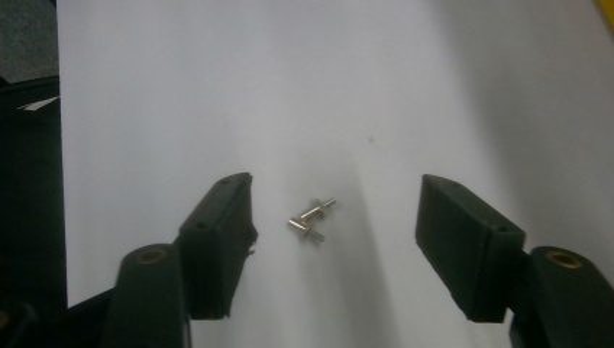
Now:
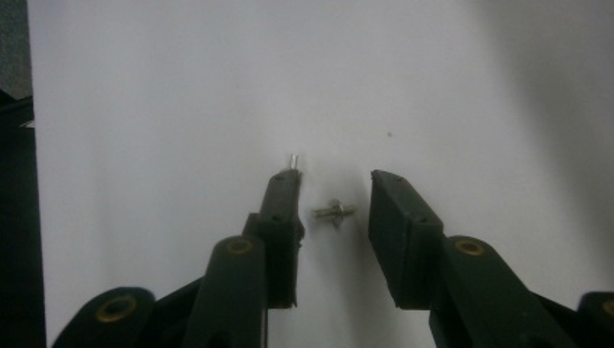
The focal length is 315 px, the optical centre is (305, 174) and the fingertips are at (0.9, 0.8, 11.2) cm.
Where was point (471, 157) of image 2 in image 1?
[434, 162]
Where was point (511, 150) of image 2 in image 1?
[465, 158]
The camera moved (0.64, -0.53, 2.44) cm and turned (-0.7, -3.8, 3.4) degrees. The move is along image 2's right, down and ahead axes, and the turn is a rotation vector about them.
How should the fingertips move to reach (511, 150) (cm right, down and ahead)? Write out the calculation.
In image 1: (465, 158)
Lens distortion: small
Without the rotation = (465, 158) rotated by (0.7, 3.8, -3.4) degrees = (491, 143)
Disparity in x = 491 − 511 = -20 px
Pixels from centre = 491 − 305 = 186 px
Depth = (focal length × move right − pixels from centre × move ahead) / disparity = (315 × 0.64 − 186 × 2.44) / (-20) = (201.6 − 453.84) / (-20) = -252.24 / (-20) = 12.6 cm
Right of the camera = (x − centre x) × depth / focal length = (511 − 305) × 12.6 / 315 = 8.2 cm
Down from the camera = (y − centre y) × depth / focal length = (150 − 174) × 12.6 / 315 = -1.0 cm
From the fingertips = (right, down, depth) − fingertips = (8.2, -1.0, 12.6) − (0.9, 0.8, 11.2) = (7.3, -1.8, 1.4) cm
Between the fingers? no
